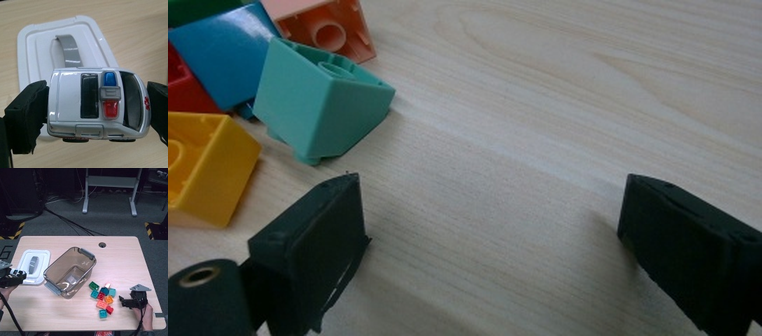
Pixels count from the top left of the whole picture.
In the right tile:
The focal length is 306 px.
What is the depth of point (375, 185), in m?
0.110
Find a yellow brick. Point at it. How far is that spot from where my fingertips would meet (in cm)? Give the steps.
Where the fingertips would meet: pixel (488, 185), depth ≈ 11.2 cm
Yellow brick: pixel (202, 168), depth ≈ 8.8 cm
Ahead = object depth - fingertip depth = 8.8 - 11.2 = -2.4 cm
Right of the fingertips ≈ -8.5 cm
Down from the fingertips ≈ -0.6 cm
Straight-line distance = sqrt(ahead^2 + right^2 + down^2) = sqrt((-2.4)^2 + (-8.5)^2 + (-0.6)^2) = 8.9 cm
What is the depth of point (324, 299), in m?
0.066
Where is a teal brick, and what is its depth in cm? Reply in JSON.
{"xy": [318, 94], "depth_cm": 9.5}
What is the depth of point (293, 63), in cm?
9.7
